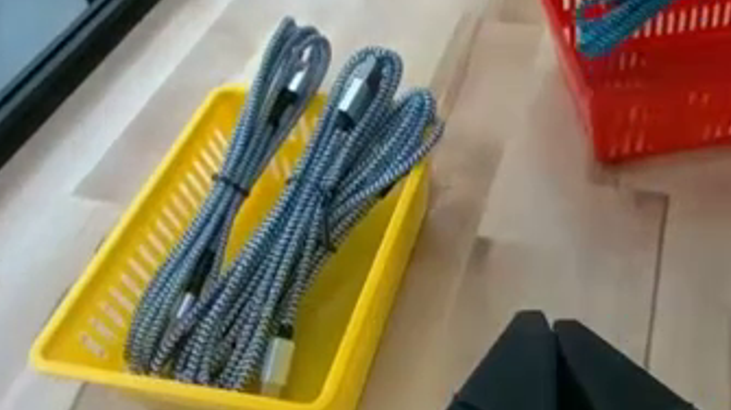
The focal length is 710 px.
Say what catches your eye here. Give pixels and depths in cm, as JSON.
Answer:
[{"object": "yellow basket", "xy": [228, 271], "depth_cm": 30.3}]

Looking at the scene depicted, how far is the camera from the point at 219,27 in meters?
0.515

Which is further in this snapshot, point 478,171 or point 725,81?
point 478,171

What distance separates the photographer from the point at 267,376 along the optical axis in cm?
28.9

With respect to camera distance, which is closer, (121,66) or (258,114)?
(258,114)

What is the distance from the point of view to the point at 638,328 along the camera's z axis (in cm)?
29.0

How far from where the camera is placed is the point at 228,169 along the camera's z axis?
319mm

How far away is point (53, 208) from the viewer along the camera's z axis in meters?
0.415

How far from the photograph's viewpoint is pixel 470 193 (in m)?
0.366

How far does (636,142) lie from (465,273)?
0.114m

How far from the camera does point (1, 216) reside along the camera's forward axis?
41.7 centimetres

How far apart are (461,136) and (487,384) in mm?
326

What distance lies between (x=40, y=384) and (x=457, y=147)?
22.7 centimetres

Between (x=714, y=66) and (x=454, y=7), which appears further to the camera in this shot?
(x=454, y=7)

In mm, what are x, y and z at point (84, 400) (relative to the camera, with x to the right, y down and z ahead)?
(-117, 84, 323)

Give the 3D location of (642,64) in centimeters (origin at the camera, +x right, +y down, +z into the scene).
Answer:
(17.1, -8.7, 41.5)

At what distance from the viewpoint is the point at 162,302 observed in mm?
299

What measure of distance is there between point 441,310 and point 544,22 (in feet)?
0.774
